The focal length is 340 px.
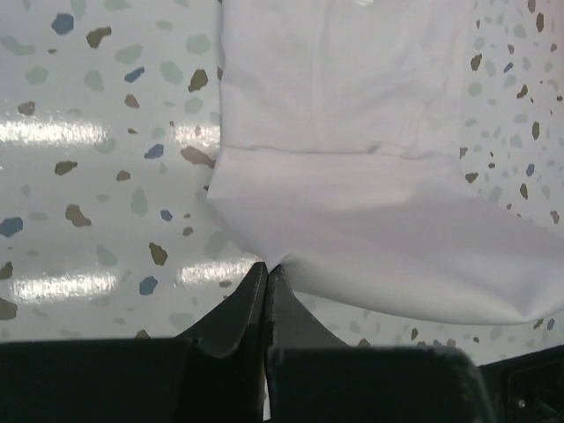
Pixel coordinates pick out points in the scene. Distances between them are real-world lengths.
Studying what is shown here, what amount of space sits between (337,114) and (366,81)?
0.042m

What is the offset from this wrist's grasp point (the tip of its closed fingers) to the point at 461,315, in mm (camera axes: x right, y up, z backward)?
(99, -29, -30)

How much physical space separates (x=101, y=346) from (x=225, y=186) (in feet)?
0.800

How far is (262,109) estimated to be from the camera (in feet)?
0.935

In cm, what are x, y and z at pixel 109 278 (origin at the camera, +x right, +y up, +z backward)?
(-13.4, -4.8, -25.7)

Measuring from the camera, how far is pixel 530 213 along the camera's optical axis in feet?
1.308

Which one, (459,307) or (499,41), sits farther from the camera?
(499,41)

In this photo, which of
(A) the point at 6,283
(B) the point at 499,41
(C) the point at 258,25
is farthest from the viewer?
(B) the point at 499,41

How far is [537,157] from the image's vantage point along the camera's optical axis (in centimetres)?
39.6

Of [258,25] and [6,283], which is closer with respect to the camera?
[6,283]

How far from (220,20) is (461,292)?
0.258 meters

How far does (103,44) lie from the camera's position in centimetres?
24.4

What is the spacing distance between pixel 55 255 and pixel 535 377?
1.698 feet

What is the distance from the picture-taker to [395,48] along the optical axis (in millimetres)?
314

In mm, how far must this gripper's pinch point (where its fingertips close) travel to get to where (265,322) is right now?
61

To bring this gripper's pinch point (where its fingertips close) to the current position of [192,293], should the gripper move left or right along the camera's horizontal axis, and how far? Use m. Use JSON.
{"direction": "left", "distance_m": 0.069}

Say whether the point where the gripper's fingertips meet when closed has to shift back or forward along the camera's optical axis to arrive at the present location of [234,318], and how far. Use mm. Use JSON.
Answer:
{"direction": "back", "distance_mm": 61}

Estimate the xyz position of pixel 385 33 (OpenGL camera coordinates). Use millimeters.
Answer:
(91, 168, -317)

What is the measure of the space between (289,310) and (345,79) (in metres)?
0.264

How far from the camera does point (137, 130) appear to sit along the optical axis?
25.6 cm

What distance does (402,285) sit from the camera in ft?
0.569

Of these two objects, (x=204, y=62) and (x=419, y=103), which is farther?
(x=419, y=103)

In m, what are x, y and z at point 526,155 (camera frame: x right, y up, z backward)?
(0.274, 0.067, -0.390)

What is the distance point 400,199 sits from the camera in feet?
1.005

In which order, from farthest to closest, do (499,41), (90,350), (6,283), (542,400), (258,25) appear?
(542,400), (499,41), (258,25), (6,283), (90,350)

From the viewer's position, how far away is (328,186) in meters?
0.294

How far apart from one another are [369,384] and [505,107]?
43.5 cm
